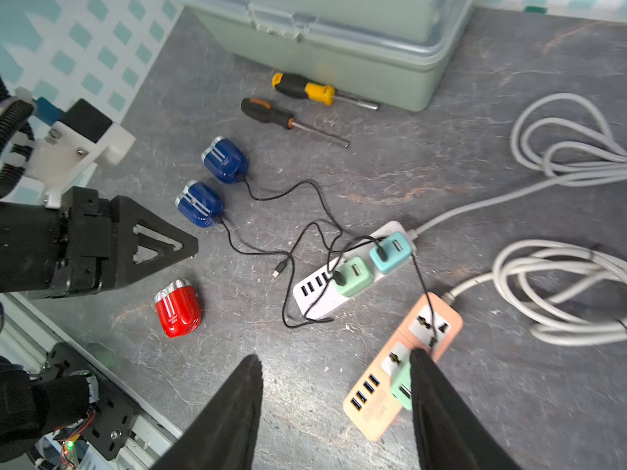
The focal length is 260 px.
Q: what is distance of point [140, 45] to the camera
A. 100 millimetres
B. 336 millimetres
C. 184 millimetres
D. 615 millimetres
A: D
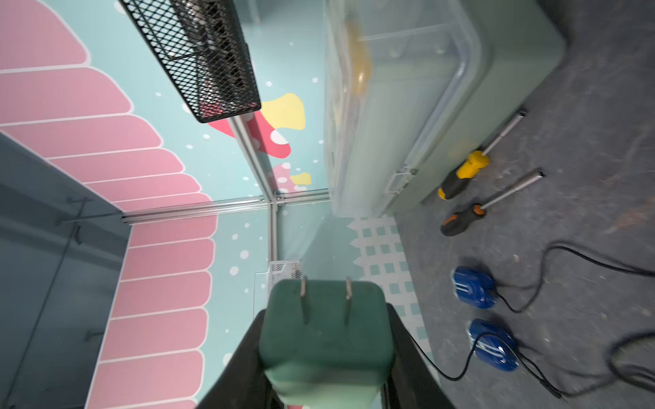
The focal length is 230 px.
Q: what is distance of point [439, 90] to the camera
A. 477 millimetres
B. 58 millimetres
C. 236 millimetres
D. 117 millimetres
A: C
